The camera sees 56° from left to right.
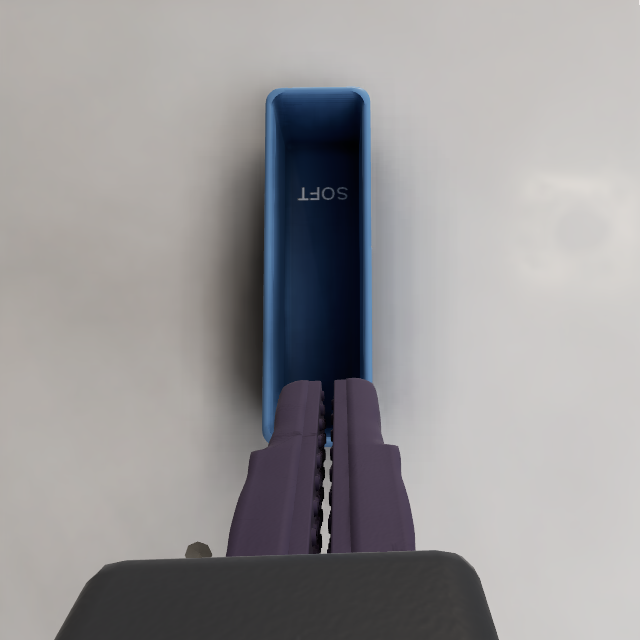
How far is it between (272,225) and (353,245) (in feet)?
0.18

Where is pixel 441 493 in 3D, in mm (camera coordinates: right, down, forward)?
(52, 74, 255)

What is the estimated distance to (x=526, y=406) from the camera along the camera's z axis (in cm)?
25.8

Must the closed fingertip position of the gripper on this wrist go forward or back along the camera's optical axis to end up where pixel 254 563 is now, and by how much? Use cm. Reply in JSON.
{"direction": "back", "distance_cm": 12.0}

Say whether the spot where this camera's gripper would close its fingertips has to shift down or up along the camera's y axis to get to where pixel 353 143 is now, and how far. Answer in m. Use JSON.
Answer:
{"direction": "up", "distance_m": 0.103}

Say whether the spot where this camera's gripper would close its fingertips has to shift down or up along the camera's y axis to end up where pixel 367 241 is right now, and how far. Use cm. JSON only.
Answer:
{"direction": "up", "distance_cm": 5.2}

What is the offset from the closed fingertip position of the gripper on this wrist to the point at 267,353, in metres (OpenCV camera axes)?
(-0.021, -0.012, 0.047)

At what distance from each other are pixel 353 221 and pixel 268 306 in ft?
0.23

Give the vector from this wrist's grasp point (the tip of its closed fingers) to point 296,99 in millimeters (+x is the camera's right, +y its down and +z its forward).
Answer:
(-11, -108, 61)

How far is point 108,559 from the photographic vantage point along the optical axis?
0.847ft

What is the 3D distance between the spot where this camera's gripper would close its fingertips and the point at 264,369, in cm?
5.2

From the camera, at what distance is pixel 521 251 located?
10.41 inches

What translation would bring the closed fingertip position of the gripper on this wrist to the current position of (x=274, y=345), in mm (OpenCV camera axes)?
(-20, -15, 58)

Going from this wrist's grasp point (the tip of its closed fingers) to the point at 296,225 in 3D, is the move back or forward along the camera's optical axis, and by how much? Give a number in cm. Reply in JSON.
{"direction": "forward", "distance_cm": 10.0}

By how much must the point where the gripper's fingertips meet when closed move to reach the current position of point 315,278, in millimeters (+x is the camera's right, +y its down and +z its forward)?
(-5, -42, 97)

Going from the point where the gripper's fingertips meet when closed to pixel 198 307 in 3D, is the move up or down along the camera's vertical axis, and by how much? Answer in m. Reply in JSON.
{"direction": "up", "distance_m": 0.030}

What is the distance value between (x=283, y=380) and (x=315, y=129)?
107mm

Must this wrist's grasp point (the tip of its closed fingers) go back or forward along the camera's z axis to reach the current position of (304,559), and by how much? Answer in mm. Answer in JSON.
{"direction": "back", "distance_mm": 119}

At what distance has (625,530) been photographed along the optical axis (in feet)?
0.82

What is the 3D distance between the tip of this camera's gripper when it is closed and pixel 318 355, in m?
0.09
